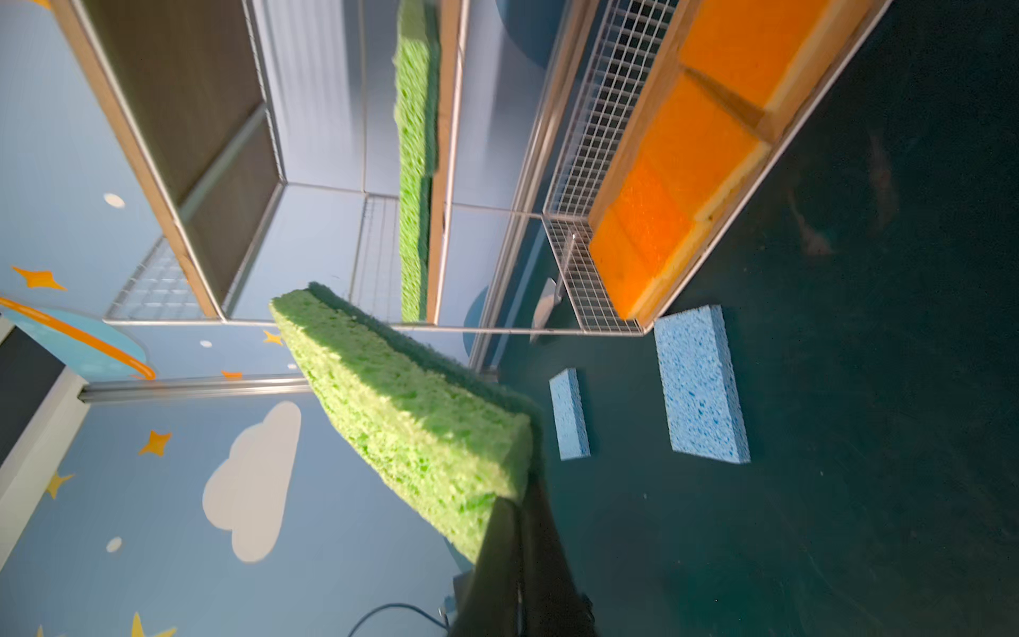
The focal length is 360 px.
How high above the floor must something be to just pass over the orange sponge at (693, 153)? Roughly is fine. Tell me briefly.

Its top is 4 cm up.

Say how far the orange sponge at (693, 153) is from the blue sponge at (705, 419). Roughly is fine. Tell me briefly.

The distance is about 22 cm.

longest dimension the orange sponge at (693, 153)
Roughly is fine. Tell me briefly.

It comes to about 20 cm.

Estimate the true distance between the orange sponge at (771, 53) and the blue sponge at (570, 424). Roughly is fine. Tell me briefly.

The distance is about 48 cm.

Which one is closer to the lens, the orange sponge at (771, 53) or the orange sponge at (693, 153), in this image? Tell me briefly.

The orange sponge at (771, 53) is closer to the camera.

